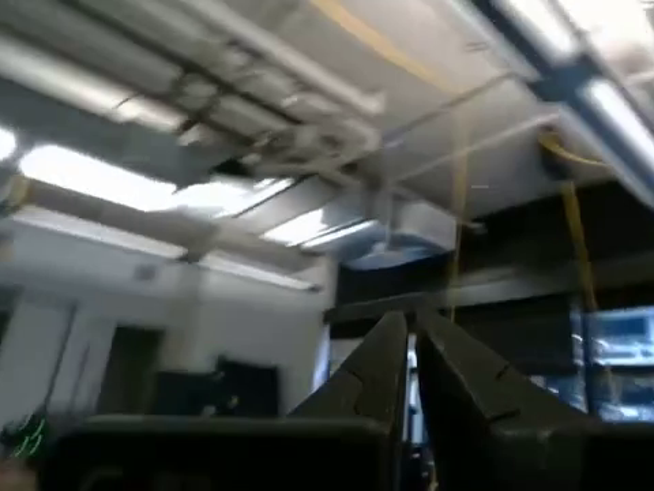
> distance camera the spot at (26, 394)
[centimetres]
348 centimetres or so.
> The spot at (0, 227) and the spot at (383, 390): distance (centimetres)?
442 centimetres
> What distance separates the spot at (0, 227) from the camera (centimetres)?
Roughly 367 centimetres.
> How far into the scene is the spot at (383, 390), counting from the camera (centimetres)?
Roughly 7 centimetres from the viewpoint.
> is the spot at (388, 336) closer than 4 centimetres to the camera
No.
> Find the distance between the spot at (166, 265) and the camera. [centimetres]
About 404 centimetres from the camera.
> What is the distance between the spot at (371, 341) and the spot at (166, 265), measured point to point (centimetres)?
My estimate is 421 centimetres.
